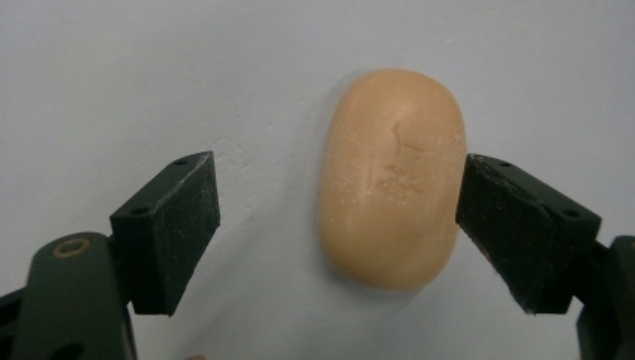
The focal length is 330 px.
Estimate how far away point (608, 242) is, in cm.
15.0
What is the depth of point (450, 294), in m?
0.140
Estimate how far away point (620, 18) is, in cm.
17.9
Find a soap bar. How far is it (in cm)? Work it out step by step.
Pixel: (396, 146)
Edge pixels: (381, 287), (402, 70)
Span in pixels = sqrt((402 - 381)^2 + (287 - 70)^2) = 218 px
Actual span ≈ 8.8 cm
Depth = focal length * actual span / span in pixels = 330 * 8.8 / 218 = 13.3 cm
